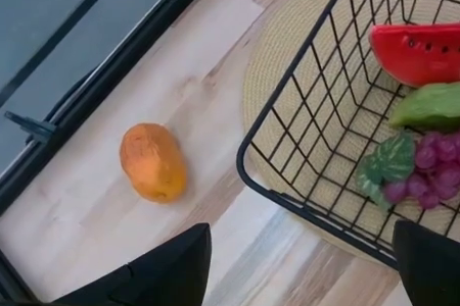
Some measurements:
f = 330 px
Turning the photo upside down by spinning it 180 degrees, on which side would the watermelon slice at (455,52) appear, left or right?
Options: left | right
Answer: left
If the two vertical halves of the frame changed places, would the watermelon slice at (455,52) be found to the left of the centre line?
Options: no | yes
Answer: yes
Would the bumpy green vegetable at (437,108) sit on the right once the photo is rotated through 180 degrees?
Options: no | yes
Answer: no
Suppose the bumpy green vegetable at (437,108) is slid to the left in the camera's view while the gripper stays still. Relative to the gripper, is the bumpy green vegetable at (437,108) moving toward it or away from it?
Options: toward it | away from it
Answer: toward it
